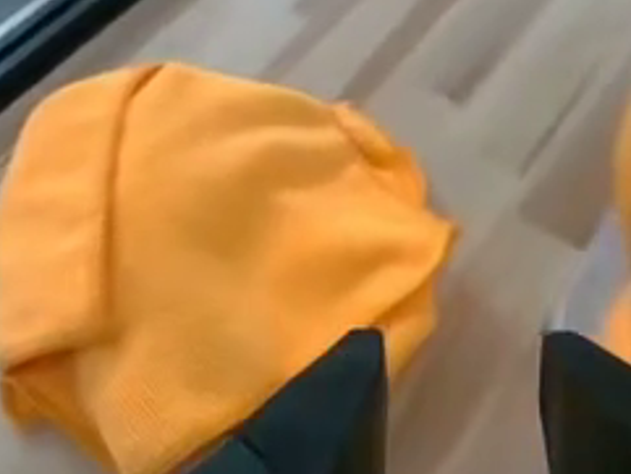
1. What distance is pixel (69, 263) from the camera at (inches)?
About 12.7 inches
2. What distance is pixel (360, 200) from the camera at (inches)?
About 15.2 inches
3. What distance is pixel (435, 415) from the camera at (inches)?
About 13.8 inches
